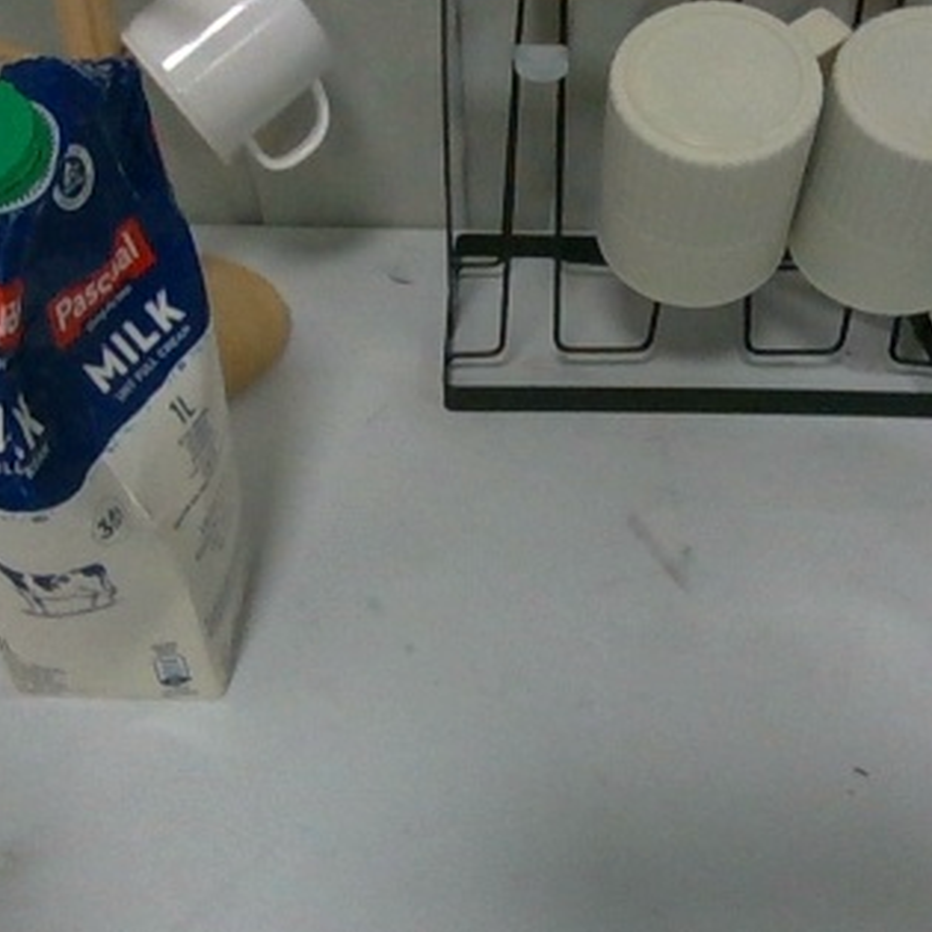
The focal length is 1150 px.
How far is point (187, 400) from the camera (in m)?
0.360
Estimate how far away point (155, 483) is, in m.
0.346
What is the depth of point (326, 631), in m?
0.430
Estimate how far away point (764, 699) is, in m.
0.410
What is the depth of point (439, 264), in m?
0.587
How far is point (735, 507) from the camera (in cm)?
48.1
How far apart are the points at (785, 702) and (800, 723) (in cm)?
0.8
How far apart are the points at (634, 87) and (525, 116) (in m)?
0.085
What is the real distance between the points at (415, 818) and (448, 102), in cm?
31.2
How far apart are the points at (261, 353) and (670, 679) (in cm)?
23.8
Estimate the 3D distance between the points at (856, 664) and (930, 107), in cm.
20.9
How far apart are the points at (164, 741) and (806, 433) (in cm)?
30.8
